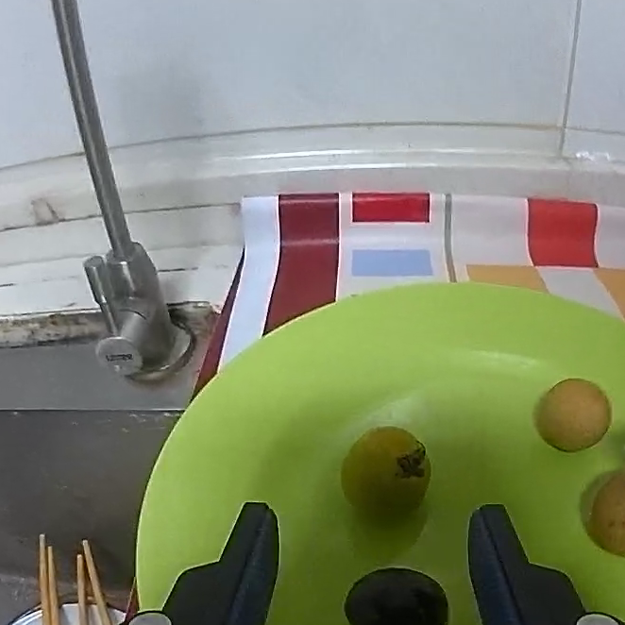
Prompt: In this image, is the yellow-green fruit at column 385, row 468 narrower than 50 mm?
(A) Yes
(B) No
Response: (A) Yes

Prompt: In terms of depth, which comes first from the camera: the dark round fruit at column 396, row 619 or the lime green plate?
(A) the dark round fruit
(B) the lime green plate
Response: (A) the dark round fruit

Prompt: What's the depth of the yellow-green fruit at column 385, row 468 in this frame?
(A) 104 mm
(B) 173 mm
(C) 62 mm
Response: (B) 173 mm

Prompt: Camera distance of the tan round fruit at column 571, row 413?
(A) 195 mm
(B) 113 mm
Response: (A) 195 mm

